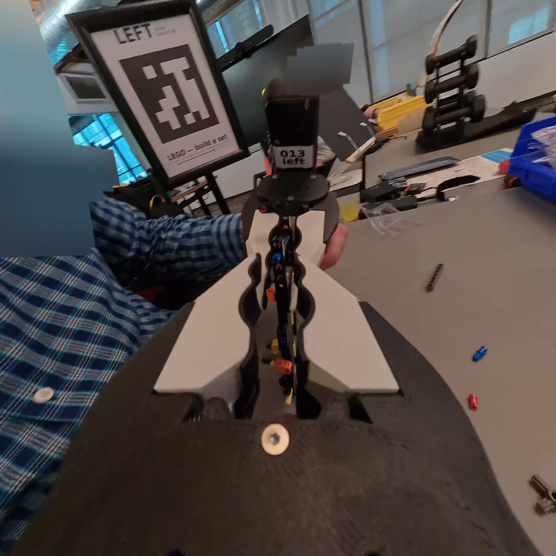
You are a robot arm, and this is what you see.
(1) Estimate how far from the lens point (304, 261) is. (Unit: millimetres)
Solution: About 122 mm from the camera.
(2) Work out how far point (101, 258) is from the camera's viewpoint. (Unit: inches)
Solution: Somewhere near 11.3 in.
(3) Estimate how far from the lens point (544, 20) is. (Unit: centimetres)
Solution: Somewhere near 313.7 cm.
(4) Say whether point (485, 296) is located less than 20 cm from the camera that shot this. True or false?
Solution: false
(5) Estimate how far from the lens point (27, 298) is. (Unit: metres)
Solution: Around 0.194 m.
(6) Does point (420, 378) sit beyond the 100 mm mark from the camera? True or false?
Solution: false
